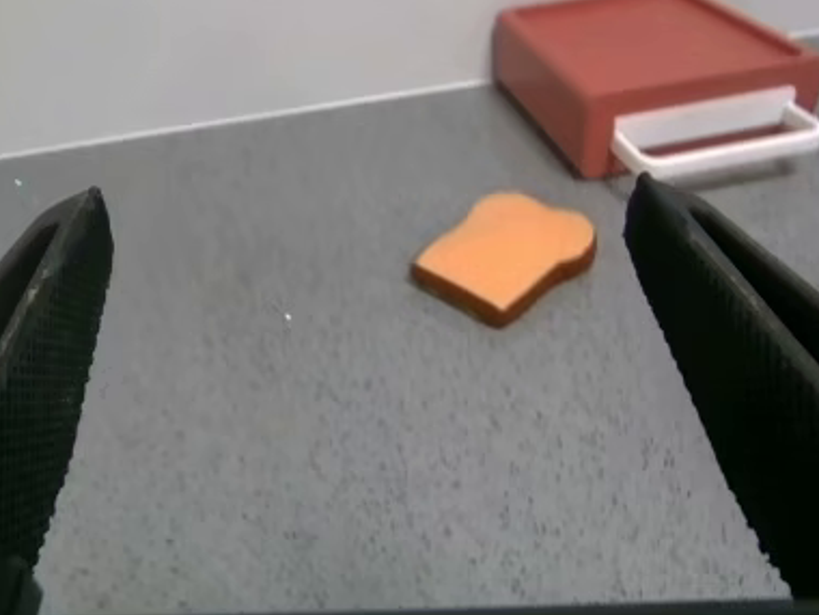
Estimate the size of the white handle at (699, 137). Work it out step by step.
Physical size ≈ 15.7 cm
Endpoints: (615, 153), (814, 117)
Apparent size = sqrt((814 - 615)^2 + (153 - 117)^2) = 202 px
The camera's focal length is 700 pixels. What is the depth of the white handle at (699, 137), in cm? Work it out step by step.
Depth = focal length * physical size / apparent size = 700 * 15.7 / 202 = 54.4 cm
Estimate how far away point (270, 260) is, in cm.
54.9
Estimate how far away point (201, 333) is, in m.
0.490
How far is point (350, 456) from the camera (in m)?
0.392
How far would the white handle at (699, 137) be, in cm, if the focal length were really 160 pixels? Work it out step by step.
Depth = focal length * physical size / apparent size = 160 * 15.7 / 202 = 12.4 cm
